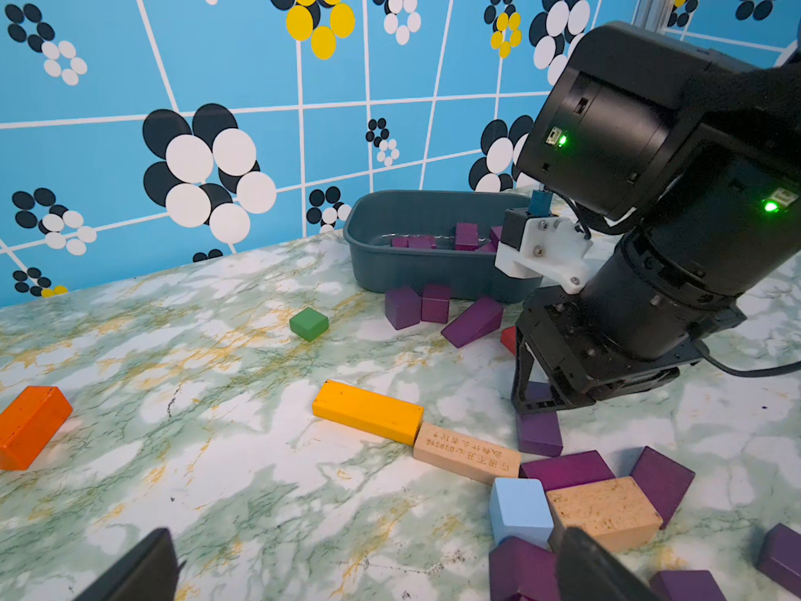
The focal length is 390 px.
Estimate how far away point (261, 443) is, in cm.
32.4
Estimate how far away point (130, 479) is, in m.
0.303
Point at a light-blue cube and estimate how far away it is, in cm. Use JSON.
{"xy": [519, 501], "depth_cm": 24.6}
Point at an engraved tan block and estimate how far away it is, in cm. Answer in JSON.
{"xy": [608, 506], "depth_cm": 24.3}
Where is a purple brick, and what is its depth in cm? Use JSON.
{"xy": [689, 591], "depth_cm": 21.9}
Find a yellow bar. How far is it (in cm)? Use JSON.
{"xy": [387, 417], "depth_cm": 32.0}
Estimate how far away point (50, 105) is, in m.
0.419
